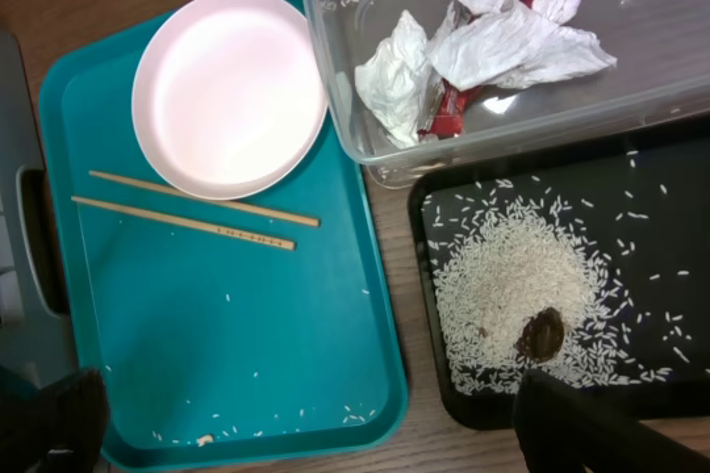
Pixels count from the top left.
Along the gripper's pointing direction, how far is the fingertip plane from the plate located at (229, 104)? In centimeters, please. 33
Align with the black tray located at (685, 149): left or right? right
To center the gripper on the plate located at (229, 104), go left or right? left
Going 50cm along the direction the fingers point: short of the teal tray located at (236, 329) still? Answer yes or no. no
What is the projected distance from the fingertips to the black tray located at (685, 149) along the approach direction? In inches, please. 9
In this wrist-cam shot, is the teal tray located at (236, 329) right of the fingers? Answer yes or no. no
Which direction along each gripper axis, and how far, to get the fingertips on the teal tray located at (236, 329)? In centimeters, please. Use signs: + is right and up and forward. [-7, -17, 24]
